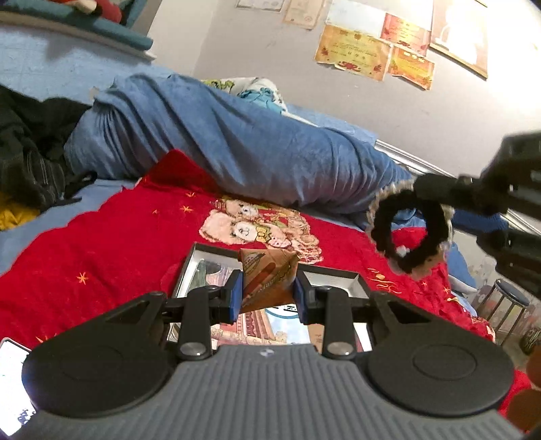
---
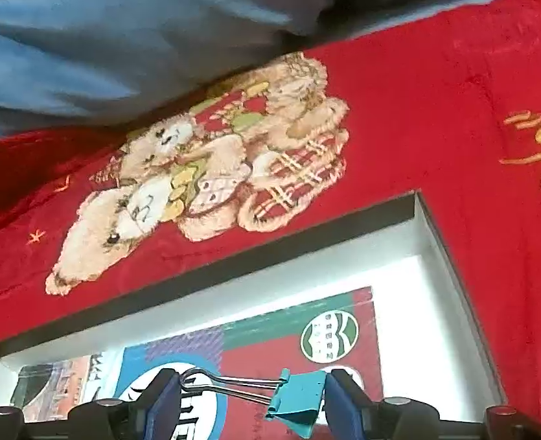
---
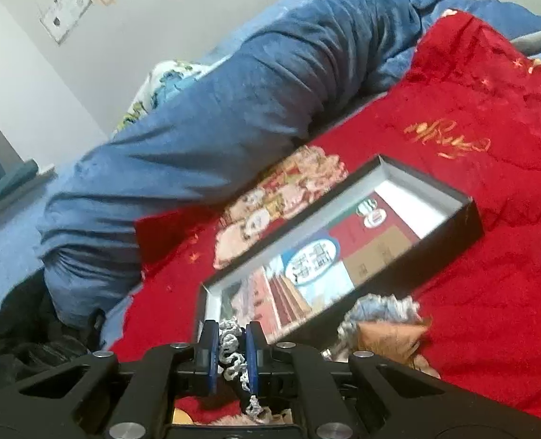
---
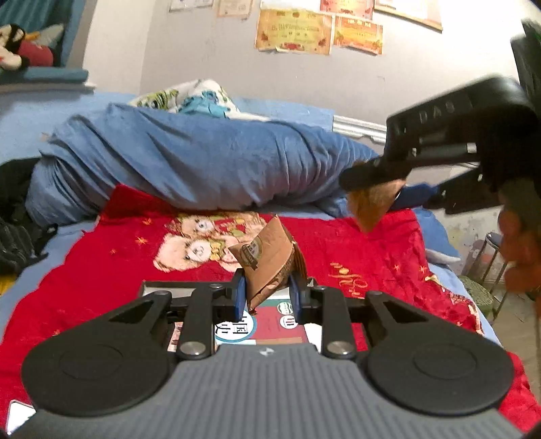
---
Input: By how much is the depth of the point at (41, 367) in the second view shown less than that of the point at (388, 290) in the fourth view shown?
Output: 181 mm
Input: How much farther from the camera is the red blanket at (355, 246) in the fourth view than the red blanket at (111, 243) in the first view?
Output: 310 mm
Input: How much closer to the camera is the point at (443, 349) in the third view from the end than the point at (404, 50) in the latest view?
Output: 751 mm
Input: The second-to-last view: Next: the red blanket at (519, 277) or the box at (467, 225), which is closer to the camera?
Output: the red blanket
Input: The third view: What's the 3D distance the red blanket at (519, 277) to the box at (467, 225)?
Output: 68 mm
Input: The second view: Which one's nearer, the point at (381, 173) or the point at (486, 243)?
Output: the point at (486, 243)
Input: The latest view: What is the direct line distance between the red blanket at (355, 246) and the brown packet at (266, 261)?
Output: 595 mm
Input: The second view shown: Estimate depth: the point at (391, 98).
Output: 393 mm
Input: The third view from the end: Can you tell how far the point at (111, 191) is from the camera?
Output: 487 mm
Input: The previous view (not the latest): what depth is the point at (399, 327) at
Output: 231 mm
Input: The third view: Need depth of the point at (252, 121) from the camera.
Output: 746 mm
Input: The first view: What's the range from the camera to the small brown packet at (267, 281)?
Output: 137 mm
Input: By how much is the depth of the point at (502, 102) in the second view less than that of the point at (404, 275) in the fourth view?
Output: 218 mm
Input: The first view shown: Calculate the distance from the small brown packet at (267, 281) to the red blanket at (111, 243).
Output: 341 mm
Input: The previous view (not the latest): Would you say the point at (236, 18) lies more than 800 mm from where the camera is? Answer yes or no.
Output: yes
